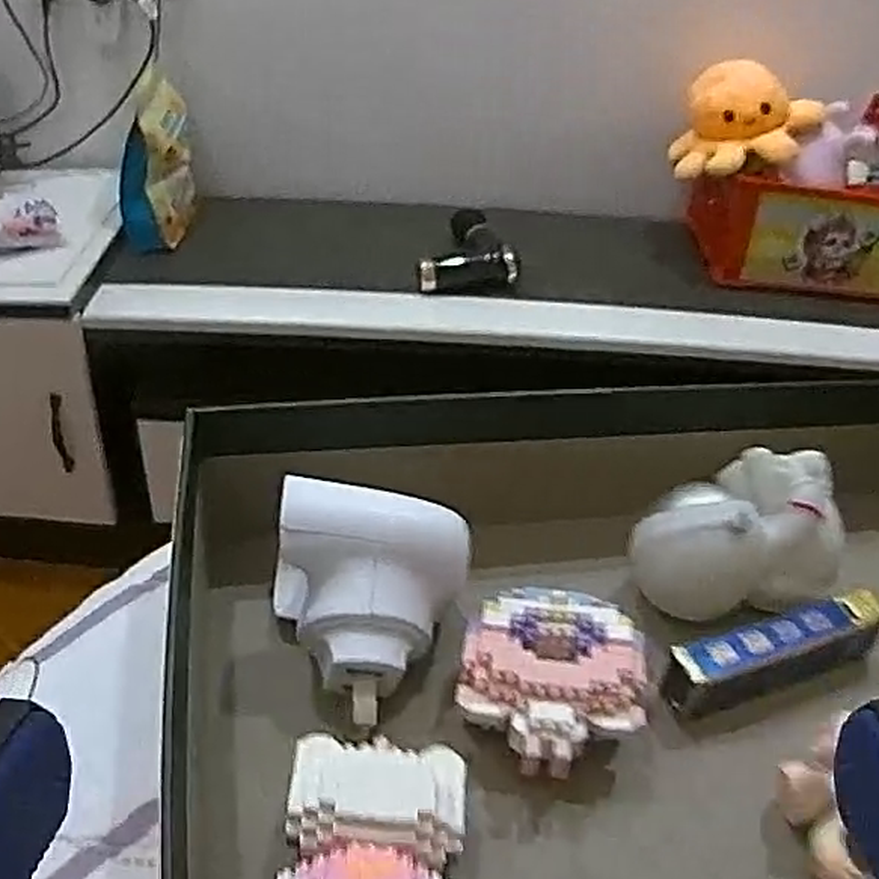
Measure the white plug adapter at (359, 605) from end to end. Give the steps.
Real size ≈ 5.9 cm
Endpoints: (343, 698), (381, 489)
Size in pixels = √((381 - 343)² + (698 - 489)²) = 212 px
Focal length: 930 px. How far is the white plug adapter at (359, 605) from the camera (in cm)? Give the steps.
Distance from the camera = focal length · real size / size in pixels = 930 · 5.9 / 212 = 25.9 cm
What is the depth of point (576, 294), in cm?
113.5
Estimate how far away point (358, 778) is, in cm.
21.3
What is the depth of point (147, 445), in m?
1.160
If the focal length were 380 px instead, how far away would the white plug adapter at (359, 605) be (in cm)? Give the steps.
Distance from the camera = focal length · real size / size in pixels = 380 · 5.9 / 212 = 10.6 cm
